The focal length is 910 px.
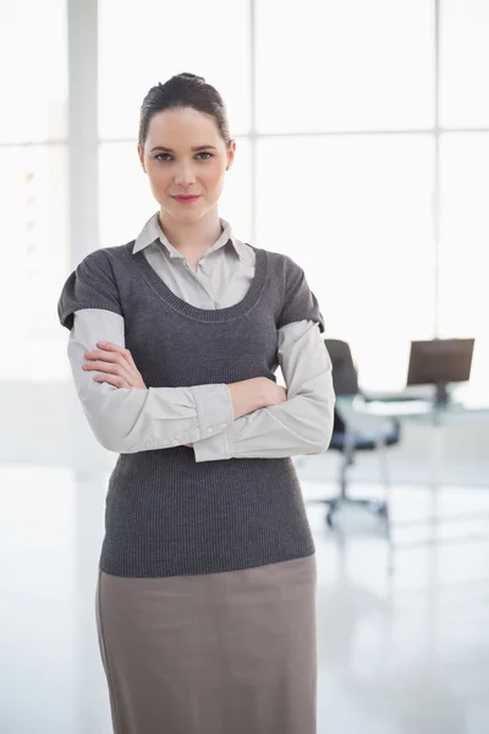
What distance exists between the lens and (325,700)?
122 inches

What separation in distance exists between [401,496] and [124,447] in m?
5.12

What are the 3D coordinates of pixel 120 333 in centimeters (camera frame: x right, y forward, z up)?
(-24, 172, 6)

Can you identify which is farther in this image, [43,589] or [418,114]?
[418,114]

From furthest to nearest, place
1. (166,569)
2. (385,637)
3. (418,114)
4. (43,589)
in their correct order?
1. (418,114)
2. (43,589)
3. (385,637)
4. (166,569)

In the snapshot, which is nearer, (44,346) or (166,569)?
(166,569)

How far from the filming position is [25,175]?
25.7 ft

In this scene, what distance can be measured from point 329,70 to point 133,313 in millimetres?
6035

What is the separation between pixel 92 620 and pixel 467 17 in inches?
213

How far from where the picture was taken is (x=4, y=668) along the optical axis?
11.0 feet

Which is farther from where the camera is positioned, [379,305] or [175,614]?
[379,305]

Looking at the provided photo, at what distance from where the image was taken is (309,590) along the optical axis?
174 cm

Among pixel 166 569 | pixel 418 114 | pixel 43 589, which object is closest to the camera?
pixel 166 569

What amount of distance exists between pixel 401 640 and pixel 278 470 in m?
2.19

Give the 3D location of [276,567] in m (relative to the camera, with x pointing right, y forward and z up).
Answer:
(0.06, 1.69, -0.37)

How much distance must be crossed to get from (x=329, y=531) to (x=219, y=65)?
4.01 m

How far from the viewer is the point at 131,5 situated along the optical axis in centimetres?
745

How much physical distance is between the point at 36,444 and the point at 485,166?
4401 mm

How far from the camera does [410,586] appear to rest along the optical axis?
441 centimetres

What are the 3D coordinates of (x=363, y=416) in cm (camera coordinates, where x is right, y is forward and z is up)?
(69, 523, -29)

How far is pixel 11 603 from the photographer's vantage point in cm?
414

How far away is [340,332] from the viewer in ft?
25.0

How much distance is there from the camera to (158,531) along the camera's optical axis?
165 cm
